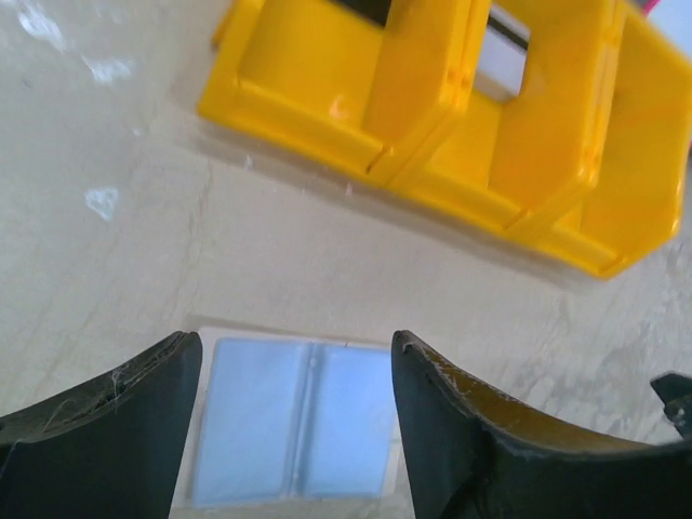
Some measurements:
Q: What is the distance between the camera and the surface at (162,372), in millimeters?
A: 107 millimeters
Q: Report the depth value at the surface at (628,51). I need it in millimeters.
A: 366 millimeters
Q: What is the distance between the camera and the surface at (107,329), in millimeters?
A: 236 millimeters
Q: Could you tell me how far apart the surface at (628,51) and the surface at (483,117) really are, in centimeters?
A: 11.9 centimeters
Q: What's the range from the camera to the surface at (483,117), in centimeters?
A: 36.8 centimeters
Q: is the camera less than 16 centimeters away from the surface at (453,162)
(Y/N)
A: N
